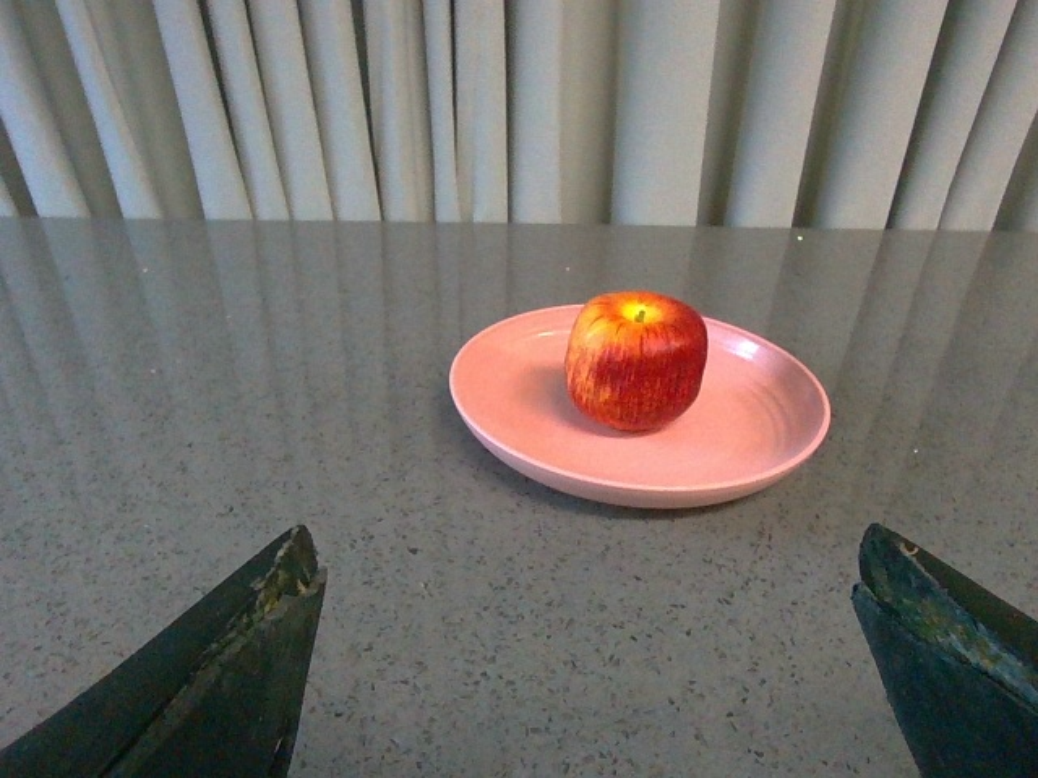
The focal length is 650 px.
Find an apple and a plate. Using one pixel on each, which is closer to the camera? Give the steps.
Apple: at (636, 349), depth ~ 29.9 cm
Plate: at (754, 422), depth ~ 34.4 cm
Compare the depths: 29.9 < 34.4
Answer: apple
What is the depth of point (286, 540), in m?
0.090
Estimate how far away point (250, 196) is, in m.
0.708
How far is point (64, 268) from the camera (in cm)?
57.3
